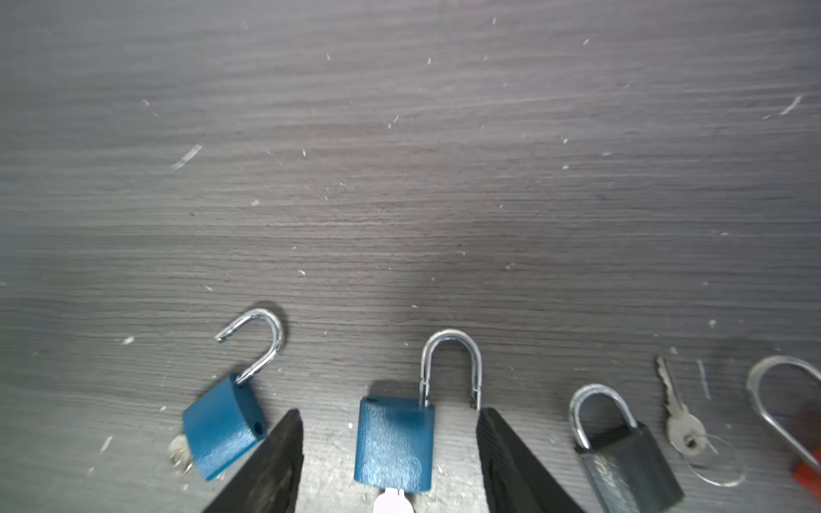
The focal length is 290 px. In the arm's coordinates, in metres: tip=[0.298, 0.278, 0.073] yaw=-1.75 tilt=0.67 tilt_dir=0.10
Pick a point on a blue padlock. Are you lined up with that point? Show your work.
Blue padlock: pixel (394, 437)
Where the gripper would land if lowered vertically: (413, 381)
Offset right in the image ≈ -0.007 m
Offset up in the image ≈ -0.021 m
Image right, in the arm's axes = (cos(yaw), sin(yaw)) = (cos(-1.75), sin(-1.75)) = (-0.178, -0.984)
Image up, in the arm's axes = (-sin(yaw), cos(yaw)) = (0.984, -0.178)
Move = offset right × image right + offset up × image up = -0.007 × (-0.178, -0.984) + (-0.021) × (0.984, -0.178) = (-0.019, 0.011) m
New position = tip + move = (0.298, 0.278) + (-0.019, 0.011) = (0.279, 0.289) m
Distance to move = √((-0.019)² + 0.011²) = 0.022 m
Lined up (within 0.02 m)? 0.022 ≥ 0.02, so no
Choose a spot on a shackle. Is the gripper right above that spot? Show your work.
Shackle: pixel (443, 335)
Where the gripper would land if lowered vertically: (413, 381)
Offset right in the image ≈ 0.016 m
Offset up in the image ≈ 0.023 m
Image right, in the arm's axes = (cos(yaw), sin(yaw)) = (cos(-1.75), sin(-1.75)) = (-0.178, -0.984)
Image up, in the arm's axes = (-sin(yaw), cos(yaw)) = (0.984, -0.178)
Move = offset right × image right + offset up × image up = 0.016 × (-0.178, -0.984) + 0.023 × (0.984, -0.178) = (0.020, -0.020) m
New position = tip + move = (0.298, 0.278) + (0.020, -0.020) = (0.318, 0.258) m
Distance to move = √(0.020² + (-0.020)²) = 0.028 m
Lined up (within 0.02 m)? 0.028 ≥ 0.02, so no
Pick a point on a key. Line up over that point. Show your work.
Key: pixel (685, 428)
Where the gripper would land if lowered vertically: (413, 381)
Offset right in the image ≈ 0.124 m
Offset up in the image ≈ -0.014 m
Image right, in the arm's axes = (cos(yaw), sin(yaw)) = (cos(-1.75), sin(-1.75)) = (-0.178, -0.984)
Image up, in the arm's axes = (-sin(yaw), cos(yaw)) = (0.984, -0.178)
Move = offset right × image right + offset up × image up = 0.124 × (-0.178, -0.984) + (-0.014) × (0.984, -0.178) = (-0.036, -0.120) m
New position = tip + move = (0.298, 0.278) + (-0.036, -0.120) = (0.262, 0.158) m
Distance to move = √((-0.036)² + (-0.120)²) = 0.125 m
Lined up before moving (within 0.02 m)? 0.125 ≥ 0.02, so no
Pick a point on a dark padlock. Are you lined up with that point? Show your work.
Dark padlock: pixel (628, 471)
Where the gripper would land if lowered vertically: (413, 381)
Offset right in the image ≈ 0.094 m
Offset up in the image ≈ -0.029 m
Image right, in the arm's axes = (cos(yaw), sin(yaw)) = (cos(-1.75), sin(-1.75)) = (-0.178, -0.984)
Image up, in the arm's axes = (-sin(yaw), cos(yaw)) = (0.984, -0.178)
Move = offset right × image right + offset up × image up = 0.094 × (-0.178, -0.984) + (-0.029) × (0.984, -0.178) = (-0.045, -0.087) m
New position = tip + move = (0.298, 0.278) + (-0.045, -0.087) = (0.253, 0.191) m
Distance to move = √((-0.045)² + (-0.087)²) = 0.098 m
Lined up (within 0.02 m)? 0.098 ≥ 0.02, so no
